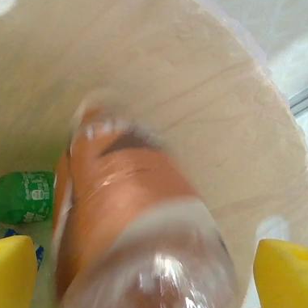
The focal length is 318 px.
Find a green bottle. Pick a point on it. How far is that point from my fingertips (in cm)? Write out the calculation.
Where the fingertips would meet: pixel (145, 253), depth ≈ 9.5 cm
Green bottle: pixel (14, 197), depth ≈ 33.0 cm
Forward = object depth - fingertip depth = 33.0 - 9.5 = 23.5 cm
Right of the fingertips ≈ -13.5 cm
Down from the fingertips ≈ 1.5 cm
Total distance = √(forward² + right² + down²) = √(23.5² + (-13.5)² + 1.5²) = 27.1 cm
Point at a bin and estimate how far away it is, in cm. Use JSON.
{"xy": [232, 108], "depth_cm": 27.0}
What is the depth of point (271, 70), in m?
0.607
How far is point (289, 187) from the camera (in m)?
0.231
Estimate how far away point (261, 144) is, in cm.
25.5
